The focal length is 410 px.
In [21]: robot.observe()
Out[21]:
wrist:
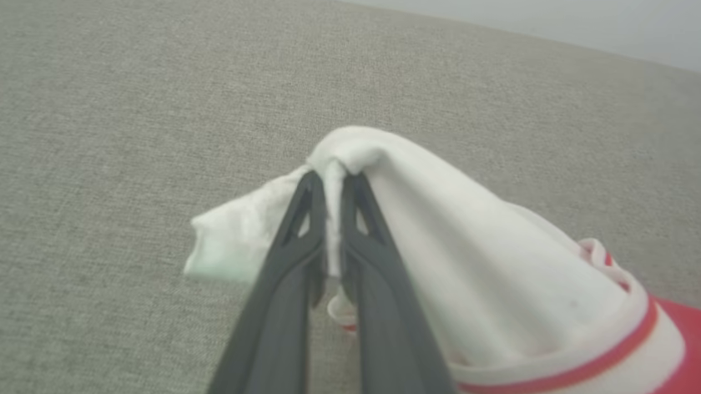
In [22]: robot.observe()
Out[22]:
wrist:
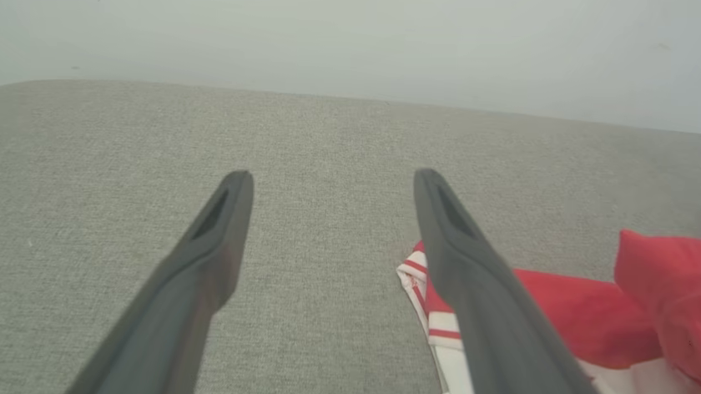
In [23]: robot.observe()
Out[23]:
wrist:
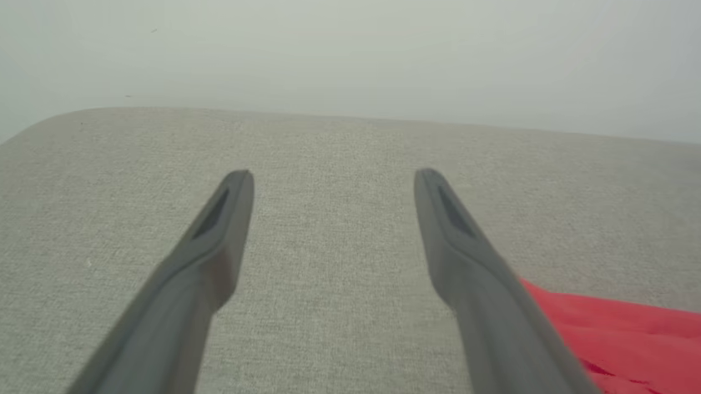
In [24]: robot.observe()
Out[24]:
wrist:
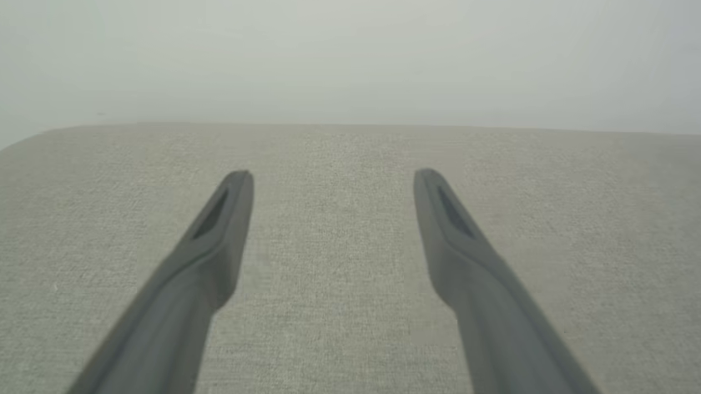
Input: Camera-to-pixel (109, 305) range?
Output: Approx. 258 mm.
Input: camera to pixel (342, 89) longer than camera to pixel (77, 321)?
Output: Yes.
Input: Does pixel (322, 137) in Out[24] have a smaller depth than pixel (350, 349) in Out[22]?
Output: No.
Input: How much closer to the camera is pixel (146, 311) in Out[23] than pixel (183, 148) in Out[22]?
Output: 288 mm.
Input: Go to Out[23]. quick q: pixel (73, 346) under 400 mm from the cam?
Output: Yes.
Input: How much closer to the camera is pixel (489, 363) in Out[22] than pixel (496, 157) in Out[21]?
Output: 174 mm.
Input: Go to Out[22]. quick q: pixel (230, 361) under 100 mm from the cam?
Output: No.
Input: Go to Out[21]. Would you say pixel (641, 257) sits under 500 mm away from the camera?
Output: Yes.
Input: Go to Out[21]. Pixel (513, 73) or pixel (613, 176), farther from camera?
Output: Pixel (513, 73).
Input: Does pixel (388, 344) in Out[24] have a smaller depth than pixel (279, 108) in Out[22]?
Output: Yes.
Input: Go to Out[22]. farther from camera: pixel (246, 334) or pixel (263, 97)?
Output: Pixel (263, 97).
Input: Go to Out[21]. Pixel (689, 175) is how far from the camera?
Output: Approx. 261 mm.
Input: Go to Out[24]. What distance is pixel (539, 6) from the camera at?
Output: Approx. 546 mm.
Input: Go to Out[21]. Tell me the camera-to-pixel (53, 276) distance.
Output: Approx. 156 mm.
